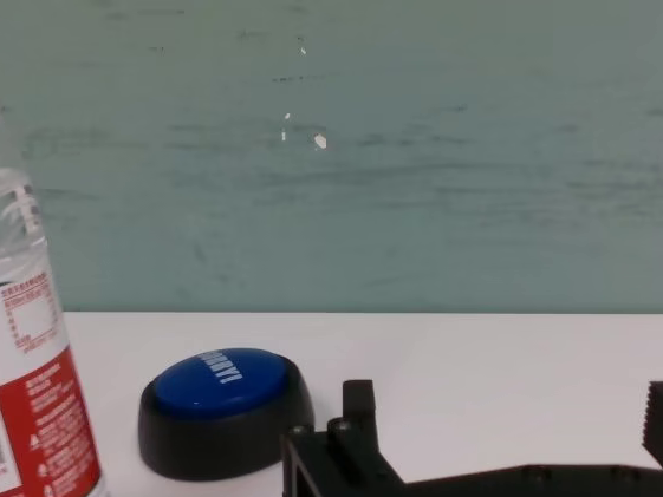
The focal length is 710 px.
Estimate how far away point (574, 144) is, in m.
0.443
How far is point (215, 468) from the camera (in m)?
0.322
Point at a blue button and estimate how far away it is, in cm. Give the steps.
Pixel: (216, 384)
Endpoints: (155, 392), (285, 375)
Apparent size = √((285 - 155)² + (392 - 375)²) = 131 px
True size ≈ 6.2 cm
Depth = focal length · true size / apparent size = 710 · 6.2 / 131 = 33.6 cm
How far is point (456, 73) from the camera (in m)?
0.446
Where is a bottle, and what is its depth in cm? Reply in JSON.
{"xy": [27, 495], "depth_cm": 23.4}
